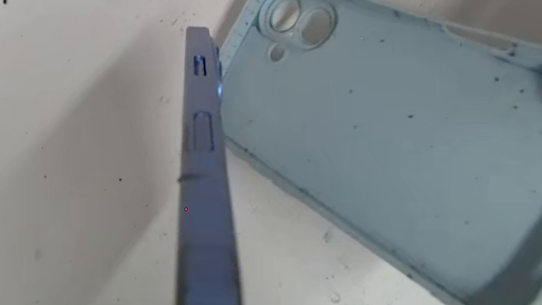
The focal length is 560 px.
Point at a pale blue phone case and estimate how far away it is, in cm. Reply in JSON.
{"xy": [417, 144], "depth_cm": 18.9}
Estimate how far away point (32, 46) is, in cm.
31.0
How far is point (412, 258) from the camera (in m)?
0.177
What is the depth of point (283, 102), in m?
0.231
